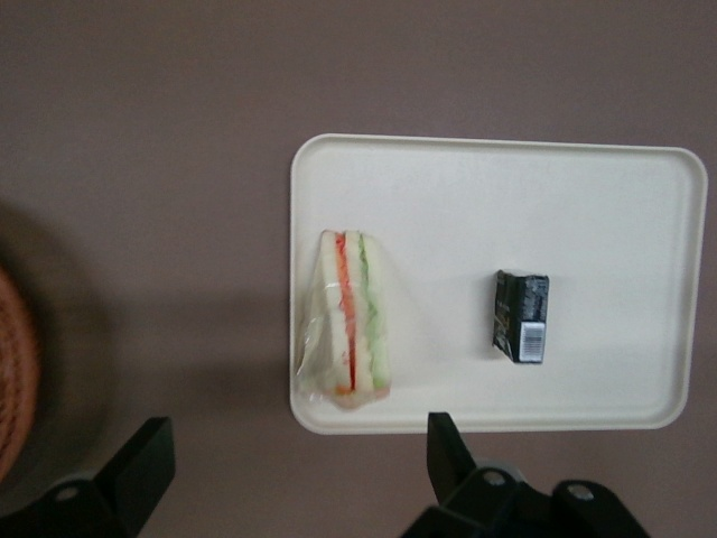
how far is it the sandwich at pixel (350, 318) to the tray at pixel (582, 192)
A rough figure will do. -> My estimate is 9 in.
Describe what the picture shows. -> A white tray on a brownish surface holds a wrapped sandwich and a small dark box with a barcode, with black gripper parts along the bottom edge and a round reddish-brown woven-looking object at the left.
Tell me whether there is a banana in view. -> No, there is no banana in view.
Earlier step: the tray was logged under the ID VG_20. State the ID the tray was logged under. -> VG_20
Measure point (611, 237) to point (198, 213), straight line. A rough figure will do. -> It comes to 15 in.
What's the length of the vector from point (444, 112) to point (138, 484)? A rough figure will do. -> About 14 in.
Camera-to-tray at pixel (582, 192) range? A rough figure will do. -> Approximately 15 in.
